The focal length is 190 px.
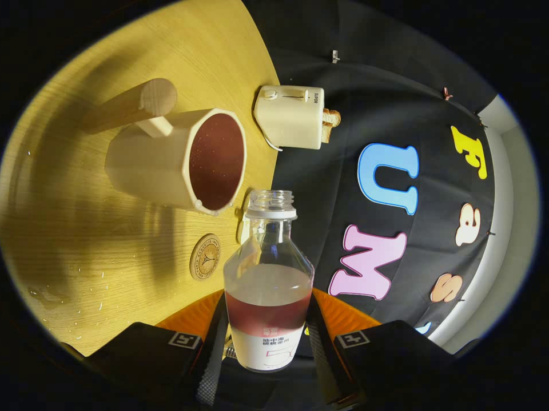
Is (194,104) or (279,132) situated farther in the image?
(279,132)

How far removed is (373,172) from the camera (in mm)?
684

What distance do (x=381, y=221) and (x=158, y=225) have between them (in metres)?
0.741

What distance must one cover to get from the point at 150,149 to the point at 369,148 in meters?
0.804

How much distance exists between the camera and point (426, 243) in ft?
2.028

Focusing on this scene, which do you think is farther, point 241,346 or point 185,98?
point 185,98

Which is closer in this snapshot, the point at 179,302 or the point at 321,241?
the point at 179,302

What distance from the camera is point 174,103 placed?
62 mm

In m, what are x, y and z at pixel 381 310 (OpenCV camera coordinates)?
(0.506, 0.552, 0.634)

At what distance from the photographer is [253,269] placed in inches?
3.89

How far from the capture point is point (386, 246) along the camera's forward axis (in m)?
0.656

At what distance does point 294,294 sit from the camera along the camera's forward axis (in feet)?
0.315

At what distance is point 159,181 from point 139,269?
14.3cm

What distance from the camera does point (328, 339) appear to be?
0.067 m

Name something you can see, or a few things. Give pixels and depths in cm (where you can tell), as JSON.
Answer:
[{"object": "cup", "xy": [174, 160], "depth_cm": 8.0}, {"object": "coaster", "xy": [205, 257], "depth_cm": 27.2}, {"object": "table", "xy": [71, 240]}, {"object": "bottle", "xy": [269, 285], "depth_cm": 9.4}]

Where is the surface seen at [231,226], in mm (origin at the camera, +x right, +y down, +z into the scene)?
(-86, 49, 364)

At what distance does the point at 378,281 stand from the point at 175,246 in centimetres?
78.4

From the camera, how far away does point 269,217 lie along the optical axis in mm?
100
